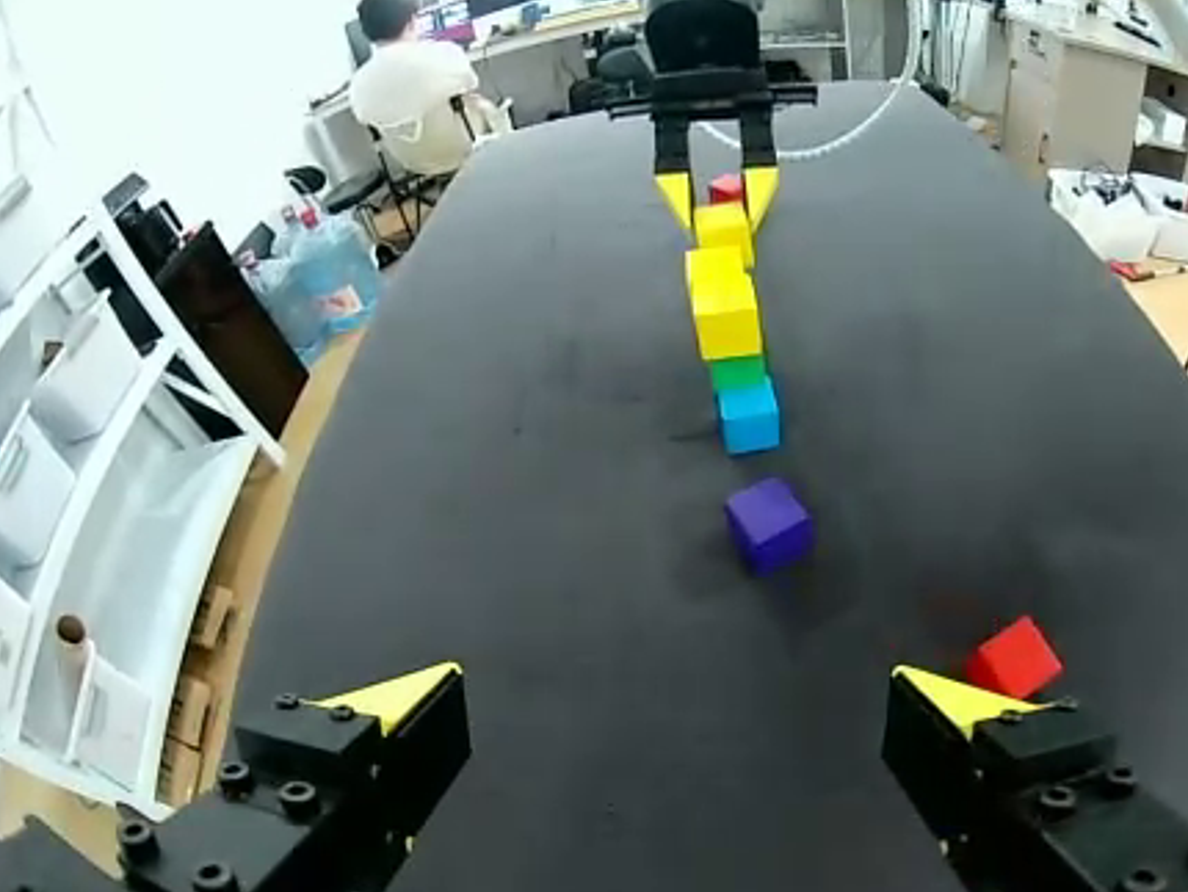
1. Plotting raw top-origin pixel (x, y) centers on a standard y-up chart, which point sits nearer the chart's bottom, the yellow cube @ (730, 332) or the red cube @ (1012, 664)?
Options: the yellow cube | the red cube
the yellow cube
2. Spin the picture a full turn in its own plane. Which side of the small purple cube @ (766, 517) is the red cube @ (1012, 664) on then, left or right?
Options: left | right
right
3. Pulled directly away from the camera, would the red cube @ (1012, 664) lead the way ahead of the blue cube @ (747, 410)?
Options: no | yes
no
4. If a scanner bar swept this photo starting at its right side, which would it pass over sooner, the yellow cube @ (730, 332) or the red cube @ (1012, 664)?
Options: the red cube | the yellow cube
the red cube
